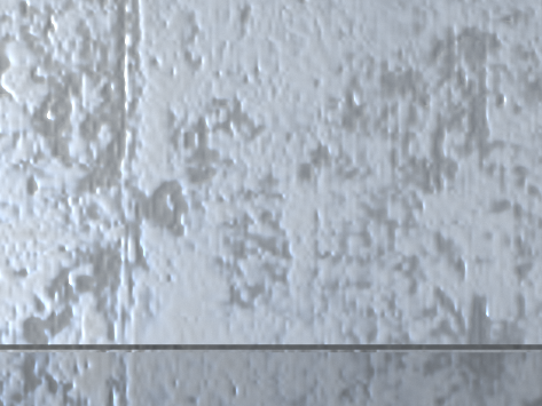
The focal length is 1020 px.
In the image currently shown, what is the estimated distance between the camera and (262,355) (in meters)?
0.46

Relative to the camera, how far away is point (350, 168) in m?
0.64

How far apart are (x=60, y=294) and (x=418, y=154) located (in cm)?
24

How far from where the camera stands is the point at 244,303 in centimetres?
65

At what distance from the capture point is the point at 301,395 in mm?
457

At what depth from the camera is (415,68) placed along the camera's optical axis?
0.63m

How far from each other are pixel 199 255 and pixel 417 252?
136 mm

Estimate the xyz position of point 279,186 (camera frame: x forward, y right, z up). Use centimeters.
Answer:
(64, 1, 1)

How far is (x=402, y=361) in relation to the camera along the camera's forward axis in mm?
452

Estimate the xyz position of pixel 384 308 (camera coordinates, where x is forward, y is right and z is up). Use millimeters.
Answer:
(642, 71, -66)

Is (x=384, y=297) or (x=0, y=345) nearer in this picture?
(x=0, y=345)

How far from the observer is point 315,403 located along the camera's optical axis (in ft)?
1.50

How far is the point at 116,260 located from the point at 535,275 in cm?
26

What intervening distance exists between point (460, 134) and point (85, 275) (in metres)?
0.25

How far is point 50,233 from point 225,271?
112 mm

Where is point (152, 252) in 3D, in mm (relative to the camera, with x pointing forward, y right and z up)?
(652, -73, -30)

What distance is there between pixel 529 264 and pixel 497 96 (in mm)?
107

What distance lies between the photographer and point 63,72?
0.65m

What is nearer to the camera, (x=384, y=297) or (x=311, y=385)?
(x=311, y=385)

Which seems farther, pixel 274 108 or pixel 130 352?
pixel 274 108

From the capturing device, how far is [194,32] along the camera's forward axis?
2.09 ft
